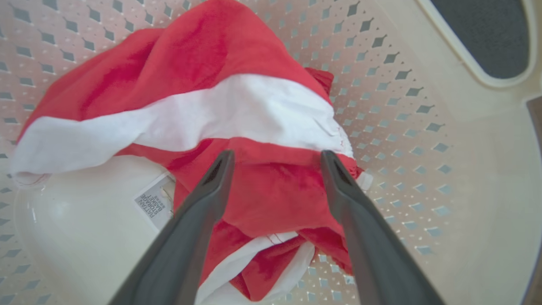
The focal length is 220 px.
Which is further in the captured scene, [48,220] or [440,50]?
[48,220]

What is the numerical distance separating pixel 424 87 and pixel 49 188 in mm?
248

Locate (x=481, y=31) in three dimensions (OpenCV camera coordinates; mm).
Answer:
(205, -118, 195)

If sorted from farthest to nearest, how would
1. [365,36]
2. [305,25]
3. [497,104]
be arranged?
1. [305,25]
2. [365,36]
3. [497,104]

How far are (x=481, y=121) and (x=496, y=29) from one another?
0.16 metres

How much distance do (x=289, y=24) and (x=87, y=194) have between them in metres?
0.19

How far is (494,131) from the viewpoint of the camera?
101 millimetres

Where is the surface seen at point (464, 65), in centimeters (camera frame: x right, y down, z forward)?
(9.9, -4.4, 10.5)

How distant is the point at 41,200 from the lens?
13.6 cm

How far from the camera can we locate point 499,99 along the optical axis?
10.0 cm

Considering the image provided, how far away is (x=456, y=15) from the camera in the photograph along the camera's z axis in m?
0.21

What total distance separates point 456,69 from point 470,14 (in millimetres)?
158

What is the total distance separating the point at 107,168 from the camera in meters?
0.15

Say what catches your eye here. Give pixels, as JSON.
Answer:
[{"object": "label", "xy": [155, 201]}, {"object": "clothing", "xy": [217, 80]}]

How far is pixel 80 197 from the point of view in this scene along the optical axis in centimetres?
14.5

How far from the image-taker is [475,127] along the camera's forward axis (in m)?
0.11

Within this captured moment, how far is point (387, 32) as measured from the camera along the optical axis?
0.12 m

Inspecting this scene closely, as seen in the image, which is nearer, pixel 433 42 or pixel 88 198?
pixel 433 42
